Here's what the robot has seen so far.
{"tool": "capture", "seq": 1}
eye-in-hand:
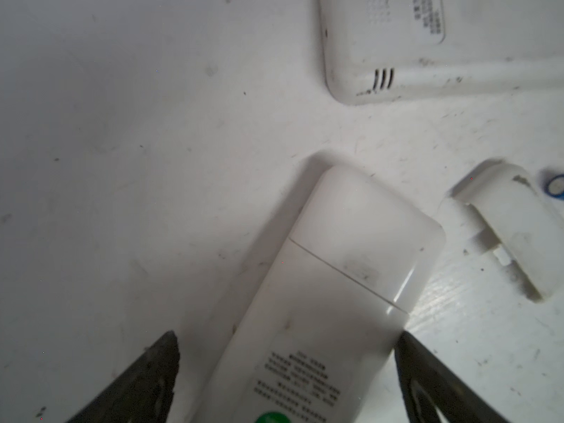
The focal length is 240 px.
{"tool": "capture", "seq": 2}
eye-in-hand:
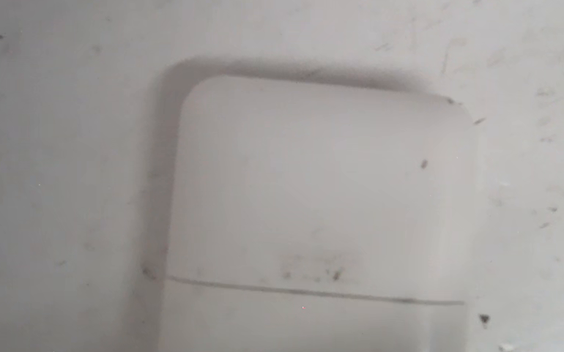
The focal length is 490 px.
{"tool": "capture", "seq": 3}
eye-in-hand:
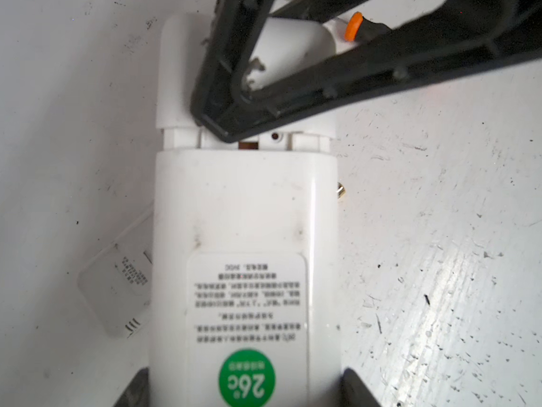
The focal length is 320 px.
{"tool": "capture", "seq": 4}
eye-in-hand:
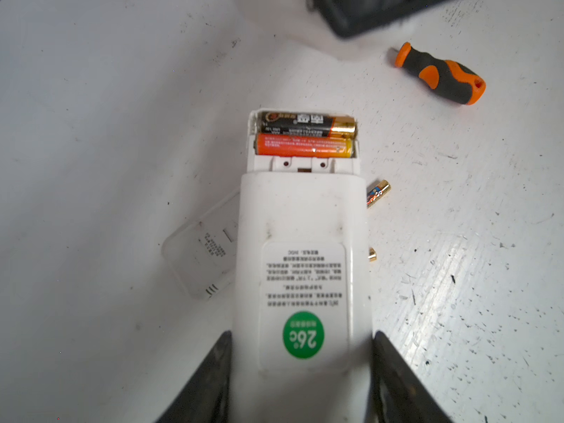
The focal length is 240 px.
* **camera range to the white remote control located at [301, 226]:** 8.9 cm
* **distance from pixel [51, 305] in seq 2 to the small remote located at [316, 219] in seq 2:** 5.3 cm
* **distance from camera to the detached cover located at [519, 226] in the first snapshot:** 9.2 cm
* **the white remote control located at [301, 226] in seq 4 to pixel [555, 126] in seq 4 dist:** 27.6 cm
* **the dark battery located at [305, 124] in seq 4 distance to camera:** 10.5 cm
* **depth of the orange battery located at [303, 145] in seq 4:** 10.1 cm
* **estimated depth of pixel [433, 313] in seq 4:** 18.3 cm
